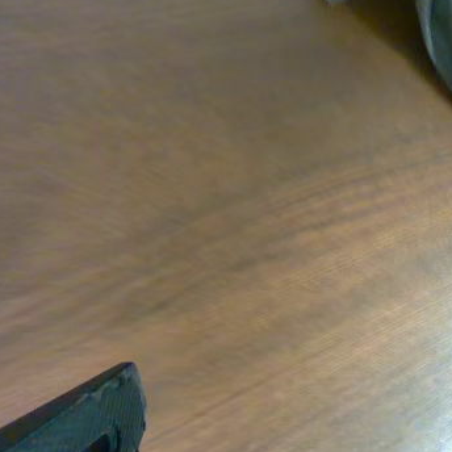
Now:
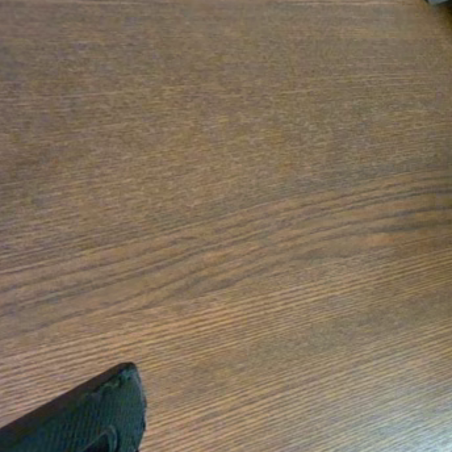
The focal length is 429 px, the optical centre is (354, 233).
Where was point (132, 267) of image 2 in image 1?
[64, 307]
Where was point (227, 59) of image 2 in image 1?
[132, 93]
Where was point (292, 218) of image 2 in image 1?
[218, 233]
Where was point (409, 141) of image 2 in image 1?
[327, 138]
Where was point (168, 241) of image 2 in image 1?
[97, 276]
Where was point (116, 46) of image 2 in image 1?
[18, 100]
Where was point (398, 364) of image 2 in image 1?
[348, 355]
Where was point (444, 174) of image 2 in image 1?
[368, 163]
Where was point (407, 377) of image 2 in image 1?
[359, 366]
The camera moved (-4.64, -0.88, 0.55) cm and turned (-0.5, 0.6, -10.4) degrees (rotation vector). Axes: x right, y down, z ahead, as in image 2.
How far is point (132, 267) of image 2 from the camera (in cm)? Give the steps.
In image 1: (64, 307)
Lens distortion: small
Without the rotation = (64, 307) rotated by (0.5, -0.6, 10.4) degrees = (49, 249)
Parallax in x = 49 − 132 = -83 px
Pixels from centre = 49 − 354 = -305 px
Depth = (focal length × move right − pixels from centre × move ahead) / parallax = (429 × (-4.64) − (-305) × 0.55) / (-83) = (-1990.56 − (-167.75)) / (-83) = -1822.81 / (-83) = 22.0 cm
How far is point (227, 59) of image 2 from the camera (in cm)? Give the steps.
In image 1: (132, 93)
Lens distortion: small
Without the rotation = (132, 93) rotated by (0.5, -0.6, 10.4) degrees = (155, 50)
Parallax in x = 155 − 227 = -72 px
Pixels from centre = 155 − 354 = -199 px
Depth = (focal length × move right − pixels from centre × move ahead) / parallax = (429 × (-4.64) − (-199) × 0.55) / (-72) = (-1990.56 − (-109.45)) / (-72) = -1881.11 / (-72) = 26.1 cm
